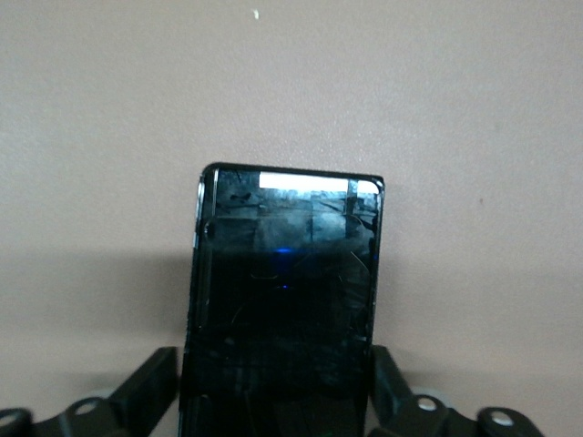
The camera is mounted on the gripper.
Which side of the fingers is the phone at pixel 284,291 on, and how far over?
right 7 mm
Tell me whether the phone at pixel 284,291 is above or below the gripper axis in the wrist view, and how far.
up 40 mm
